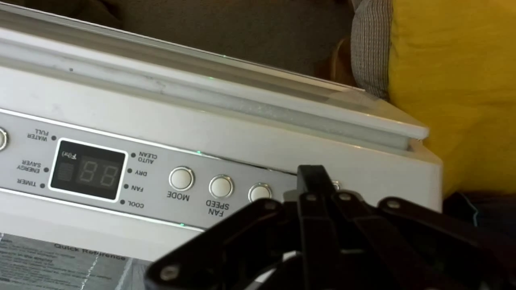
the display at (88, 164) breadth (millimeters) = 41
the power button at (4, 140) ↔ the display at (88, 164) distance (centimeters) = 5.1
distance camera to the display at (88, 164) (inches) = 7.4
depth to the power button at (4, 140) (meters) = 0.182
